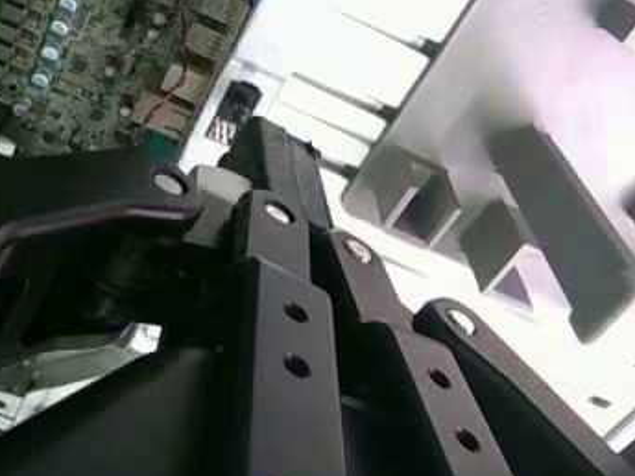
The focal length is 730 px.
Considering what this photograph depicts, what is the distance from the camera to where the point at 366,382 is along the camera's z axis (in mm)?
104

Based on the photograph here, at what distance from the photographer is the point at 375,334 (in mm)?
106

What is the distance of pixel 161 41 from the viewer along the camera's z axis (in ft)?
1.098

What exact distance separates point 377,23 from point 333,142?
0.068m

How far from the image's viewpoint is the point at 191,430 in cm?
7.9

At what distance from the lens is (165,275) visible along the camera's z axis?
112mm

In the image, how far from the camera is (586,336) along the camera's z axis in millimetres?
289

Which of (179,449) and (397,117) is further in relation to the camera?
(397,117)

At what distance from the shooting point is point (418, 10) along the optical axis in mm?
357

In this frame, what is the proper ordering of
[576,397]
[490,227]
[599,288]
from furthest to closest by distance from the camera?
[576,397], [490,227], [599,288]

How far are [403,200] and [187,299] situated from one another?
0.262m

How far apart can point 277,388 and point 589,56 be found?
0.339m

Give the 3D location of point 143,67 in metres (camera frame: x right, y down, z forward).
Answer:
(-0.084, -0.082, 0.342)

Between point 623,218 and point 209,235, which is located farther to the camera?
point 623,218

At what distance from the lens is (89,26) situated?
1.077ft

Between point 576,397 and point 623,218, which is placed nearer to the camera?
point 623,218

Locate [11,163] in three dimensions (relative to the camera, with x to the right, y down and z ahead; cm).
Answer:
(-4.2, -1.0, 9.6)

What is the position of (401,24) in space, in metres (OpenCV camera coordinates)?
(0.040, -0.104, 0.360)

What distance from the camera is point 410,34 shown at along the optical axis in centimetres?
36.4

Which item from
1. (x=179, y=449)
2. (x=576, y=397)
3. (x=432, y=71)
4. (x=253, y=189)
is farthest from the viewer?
(x=576, y=397)

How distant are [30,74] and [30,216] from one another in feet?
0.923

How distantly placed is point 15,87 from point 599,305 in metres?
0.275
